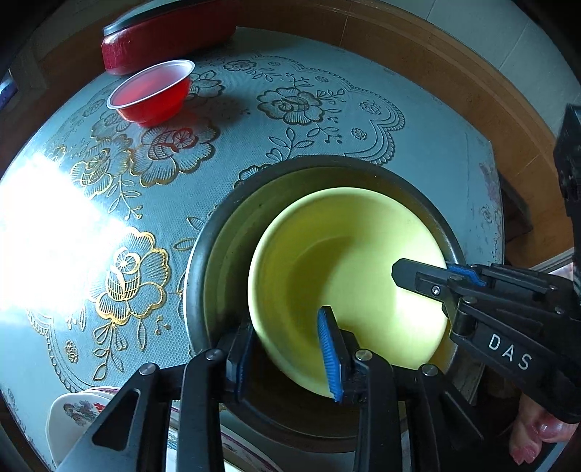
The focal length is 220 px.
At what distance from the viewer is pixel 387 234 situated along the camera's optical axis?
0.14m

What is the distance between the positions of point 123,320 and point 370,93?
0.44m

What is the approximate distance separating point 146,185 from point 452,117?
1.822 feet

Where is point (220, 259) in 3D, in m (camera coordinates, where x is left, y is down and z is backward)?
(0.035, 0.004, -0.112)

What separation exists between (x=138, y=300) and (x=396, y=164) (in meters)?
0.29

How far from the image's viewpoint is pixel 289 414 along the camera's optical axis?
3.59 inches

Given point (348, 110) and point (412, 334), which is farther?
point (348, 110)

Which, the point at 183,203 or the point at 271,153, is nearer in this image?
the point at 183,203

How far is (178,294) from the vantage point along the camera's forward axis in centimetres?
15.5

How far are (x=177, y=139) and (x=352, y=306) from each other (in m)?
0.24

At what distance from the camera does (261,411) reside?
0.09 metres

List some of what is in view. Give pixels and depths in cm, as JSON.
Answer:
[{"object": "wide grey metal basin", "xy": [203, 261], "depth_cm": 10.6}, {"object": "tabletop", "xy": [418, 153], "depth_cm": 24.2}, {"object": "pale yellow plastic bowl", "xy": [349, 276], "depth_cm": 14.5}]

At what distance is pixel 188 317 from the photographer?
9.6 centimetres

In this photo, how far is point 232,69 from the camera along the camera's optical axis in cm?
27.2

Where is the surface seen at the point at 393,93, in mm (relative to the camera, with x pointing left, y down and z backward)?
(-189, -287, -298)

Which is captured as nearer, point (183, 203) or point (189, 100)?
point (183, 203)

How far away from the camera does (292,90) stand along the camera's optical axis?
256 mm

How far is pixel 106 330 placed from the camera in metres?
0.13
